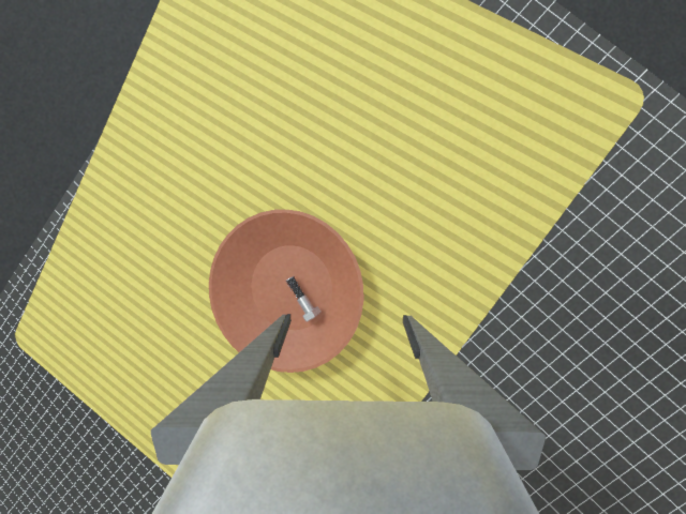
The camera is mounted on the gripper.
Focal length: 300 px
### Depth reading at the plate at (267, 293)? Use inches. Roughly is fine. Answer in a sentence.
It's roughly 11 inches from the lens.

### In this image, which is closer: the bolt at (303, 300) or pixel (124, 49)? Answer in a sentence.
The closer one is the bolt at (303, 300).

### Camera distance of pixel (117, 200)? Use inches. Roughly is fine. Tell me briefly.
Around 12 inches.

